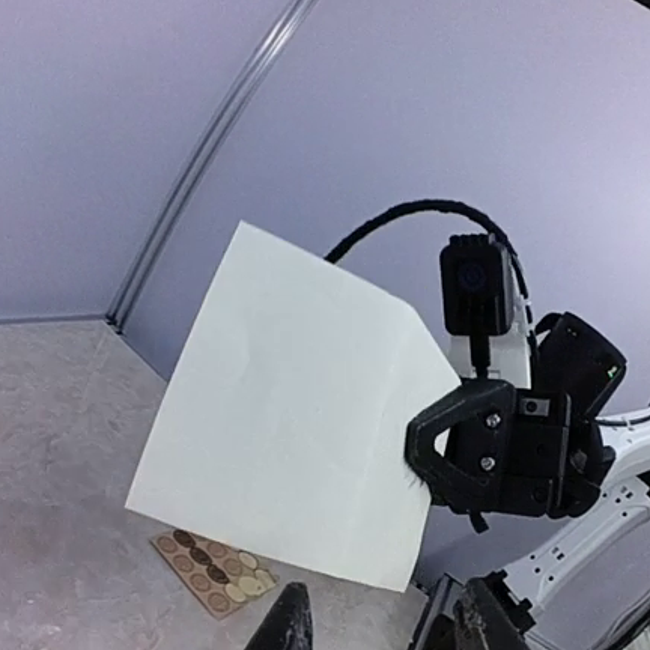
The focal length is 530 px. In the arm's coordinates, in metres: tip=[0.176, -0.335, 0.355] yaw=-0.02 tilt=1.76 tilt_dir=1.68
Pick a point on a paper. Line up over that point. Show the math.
Paper: pixel (307, 367)
Spot straight below the gripper: below the picture
Error right in the picture ≈ -0.033 m
Error up in the picture ≈ 0.091 m
Picture right, in the arm's axes = (cos(yaw), sin(yaw)) = (cos(-0.02), sin(-0.02)) = (1.000, -0.020)
Picture up, in the arm's axes = (-sin(yaw), cos(yaw)) = (0.020, 1.000)
Move = error right × picture right + error up × picture up = -0.033 × (1.000, -0.020) + 0.091 × (0.020, 1.000) = (-0.031, 0.092) m
Goal = tip + move = (0.176, -0.335) + (-0.031, 0.092) = (0.145, -0.243) m
Length of the move = √((-0.031)² + 0.092²) = 0.097 m
Lined up before moving (within 0.02 m)? 0.097 ≥ 0.02, so no
